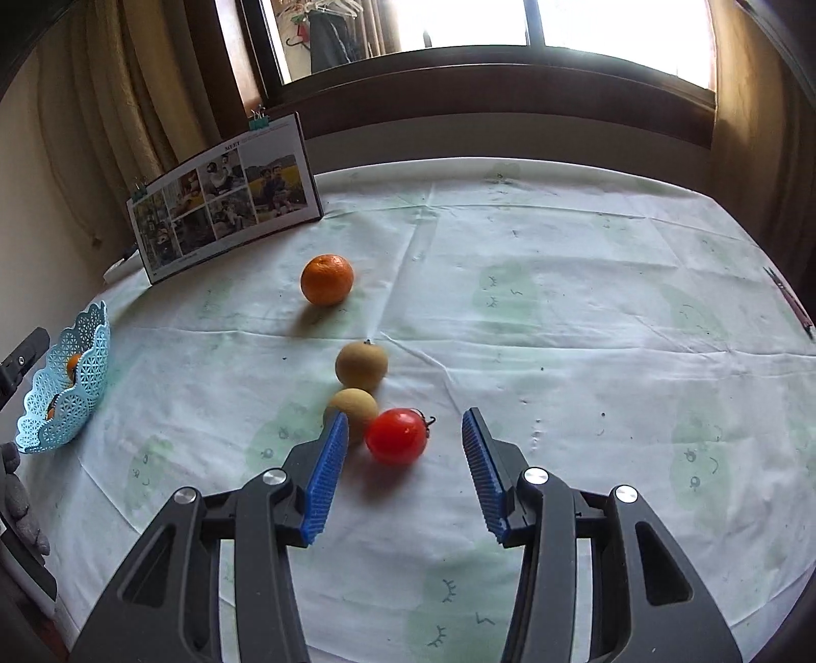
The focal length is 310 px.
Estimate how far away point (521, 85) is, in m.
0.453
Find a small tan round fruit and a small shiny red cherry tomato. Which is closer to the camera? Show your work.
Small tan round fruit: pixel (361, 366), depth ≈ 16.1 cm
Small shiny red cherry tomato: pixel (398, 433), depth ≈ 12.8 cm
Compare the depths: 12.8 < 16.1
Closer to the camera: small shiny red cherry tomato
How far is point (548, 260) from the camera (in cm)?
22.3
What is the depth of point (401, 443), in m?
0.127
